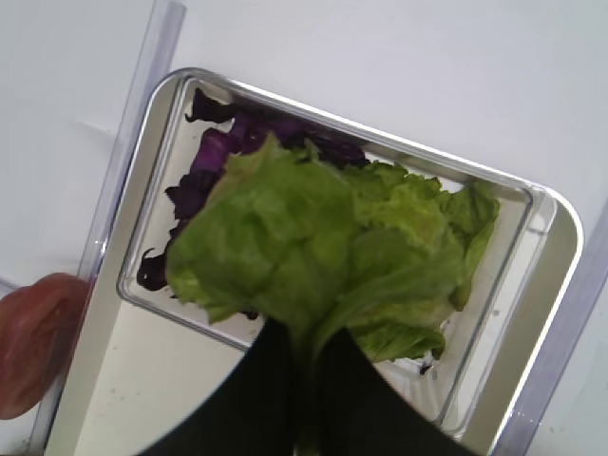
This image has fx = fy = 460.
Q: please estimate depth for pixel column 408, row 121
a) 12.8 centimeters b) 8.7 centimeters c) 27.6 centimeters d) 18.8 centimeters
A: c) 27.6 centimeters
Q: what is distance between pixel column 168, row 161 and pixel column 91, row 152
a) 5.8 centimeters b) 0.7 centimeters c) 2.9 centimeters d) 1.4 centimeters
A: a) 5.8 centimeters
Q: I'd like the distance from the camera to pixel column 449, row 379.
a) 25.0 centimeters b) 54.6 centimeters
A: a) 25.0 centimeters
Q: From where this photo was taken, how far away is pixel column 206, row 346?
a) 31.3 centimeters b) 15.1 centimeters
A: a) 31.3 centimeters
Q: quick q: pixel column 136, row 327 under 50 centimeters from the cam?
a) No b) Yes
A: b) Yes
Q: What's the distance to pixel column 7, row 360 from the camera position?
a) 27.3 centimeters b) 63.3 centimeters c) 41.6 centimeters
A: a) 27.3 centimeters
